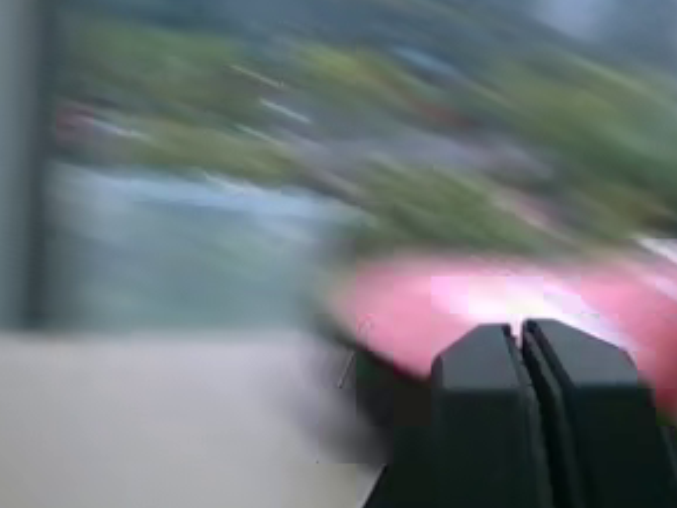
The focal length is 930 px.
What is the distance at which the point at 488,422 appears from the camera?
0.07 metres

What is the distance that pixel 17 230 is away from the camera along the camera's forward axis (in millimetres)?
841

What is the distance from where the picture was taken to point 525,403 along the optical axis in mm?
75

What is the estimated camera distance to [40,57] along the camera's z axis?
0.83 m
